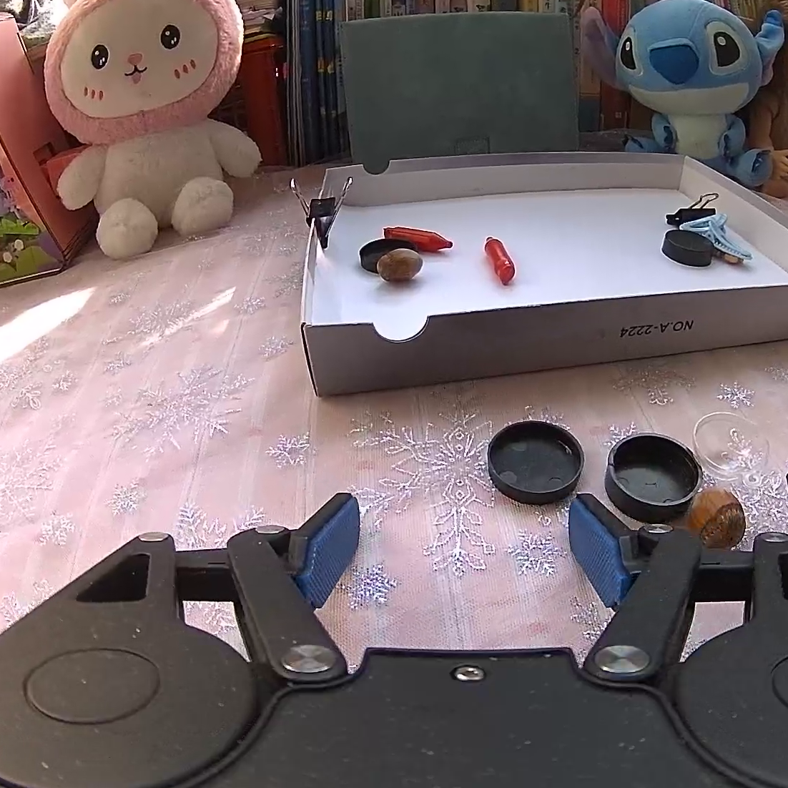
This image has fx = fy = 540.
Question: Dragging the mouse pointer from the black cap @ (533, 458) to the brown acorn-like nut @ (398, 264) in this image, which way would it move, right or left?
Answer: left

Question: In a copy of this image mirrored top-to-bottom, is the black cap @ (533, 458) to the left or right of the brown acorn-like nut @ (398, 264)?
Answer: right

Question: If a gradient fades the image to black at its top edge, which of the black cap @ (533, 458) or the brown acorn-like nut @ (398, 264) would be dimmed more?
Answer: the brown acorn-like nut

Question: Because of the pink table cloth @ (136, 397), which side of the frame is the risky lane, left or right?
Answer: left

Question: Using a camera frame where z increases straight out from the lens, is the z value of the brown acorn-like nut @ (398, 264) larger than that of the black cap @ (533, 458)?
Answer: yes

